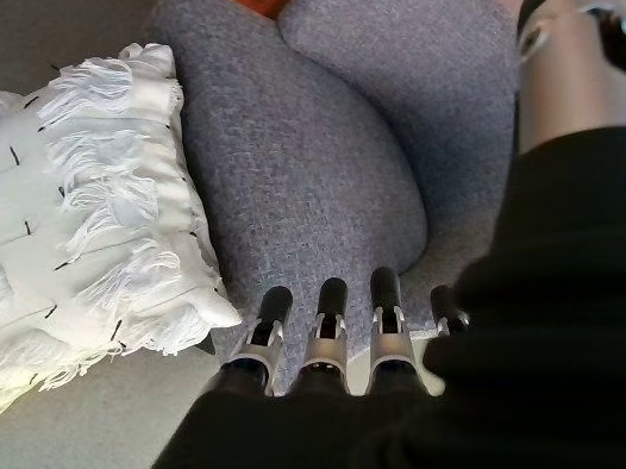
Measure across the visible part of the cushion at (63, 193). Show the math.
Actual size ~ 31.2 cm
Opposite edges: (37, 90), (106, 356)
Apparent size = sqrt((106 - 37)**2 + (356 - 90)**2) = 275 px
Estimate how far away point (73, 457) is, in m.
0.512
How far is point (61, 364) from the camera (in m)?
0.392
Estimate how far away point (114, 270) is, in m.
0.363
